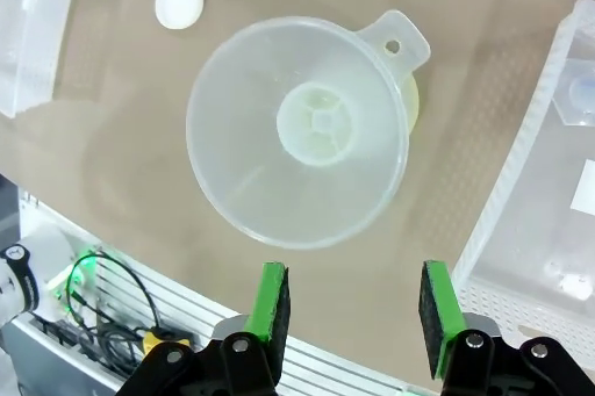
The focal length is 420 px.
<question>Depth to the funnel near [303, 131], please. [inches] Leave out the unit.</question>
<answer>9.0</answer>
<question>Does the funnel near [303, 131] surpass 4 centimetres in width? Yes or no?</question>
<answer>Yes.</answer>
